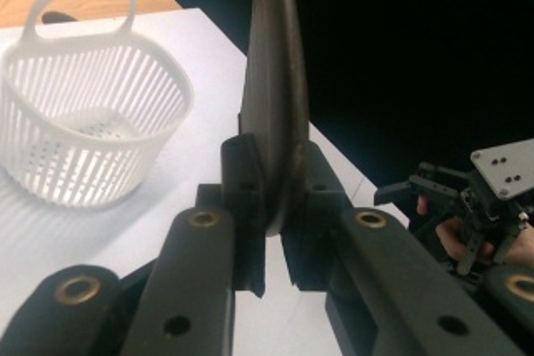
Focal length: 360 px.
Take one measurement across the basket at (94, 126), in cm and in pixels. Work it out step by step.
True span ≈ 12.9 cm
Edge pixels: (0, 103), (192, 103)
Span in the image = 192 − 0 = 192 px
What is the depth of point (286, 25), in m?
0.078
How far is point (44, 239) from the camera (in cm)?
25.9
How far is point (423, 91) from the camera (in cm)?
96.9
